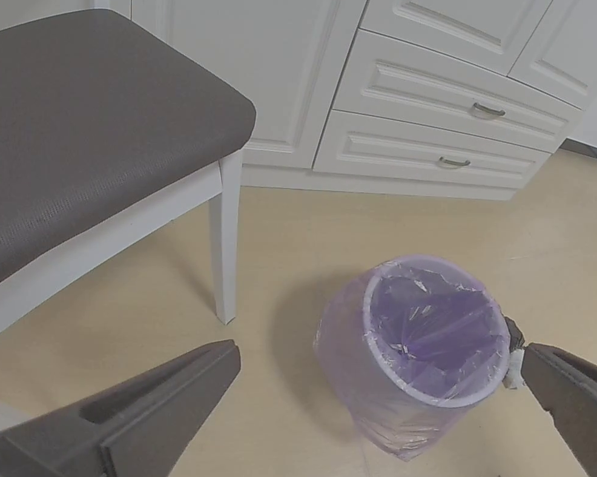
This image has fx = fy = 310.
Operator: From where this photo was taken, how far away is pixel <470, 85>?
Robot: 23.3 in, roughly.
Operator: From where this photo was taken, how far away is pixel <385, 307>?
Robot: 18.4 in, roughly.
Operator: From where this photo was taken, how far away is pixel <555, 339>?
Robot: 26.3 in, roughly.
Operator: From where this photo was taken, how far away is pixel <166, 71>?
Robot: 11.0 in, roughly.
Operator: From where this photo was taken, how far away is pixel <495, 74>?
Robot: 22.2 in, roughly.
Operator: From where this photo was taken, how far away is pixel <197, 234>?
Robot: 27.7 in, roughly.
